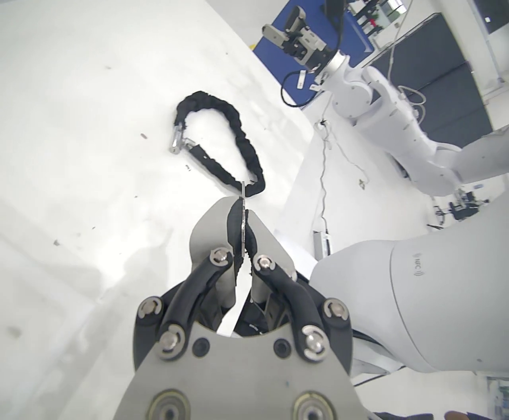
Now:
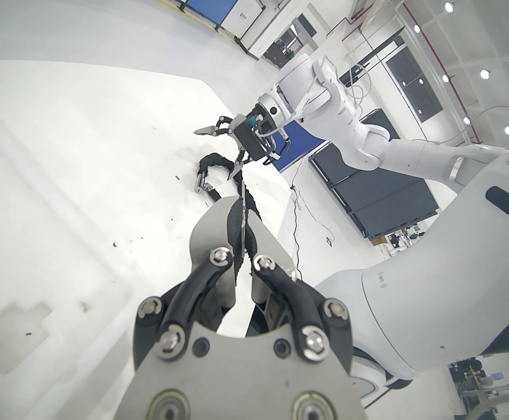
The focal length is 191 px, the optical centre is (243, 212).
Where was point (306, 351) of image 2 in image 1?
on the gripper
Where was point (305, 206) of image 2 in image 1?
[336, 144]
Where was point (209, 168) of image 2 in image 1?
[190, 114]
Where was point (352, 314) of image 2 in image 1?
[370, 300]
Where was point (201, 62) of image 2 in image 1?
out of view
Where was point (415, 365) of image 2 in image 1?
[438, 366]
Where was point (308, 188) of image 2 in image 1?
[343, 122]
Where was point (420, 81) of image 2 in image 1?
out of view
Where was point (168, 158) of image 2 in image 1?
[130, 109]
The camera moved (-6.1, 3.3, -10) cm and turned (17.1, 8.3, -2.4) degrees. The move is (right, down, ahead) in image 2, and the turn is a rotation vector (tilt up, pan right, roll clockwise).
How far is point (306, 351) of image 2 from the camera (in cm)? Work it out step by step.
In image 1: it moves with the camera, so can't triangulate
Estimated depth ≈ 5.6 cm
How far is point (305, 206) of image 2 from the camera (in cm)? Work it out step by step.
In image 1: (336, 144)
Lens distortion: small
With the camera's turn undone = (336, 144) rotated by (-17.1, -8.3, 2.4) degrees = (301, 209)
Shift in x = 301 - 305 = -4 px, too small to triangulate
Estimated depth ≈ 280.3 cm
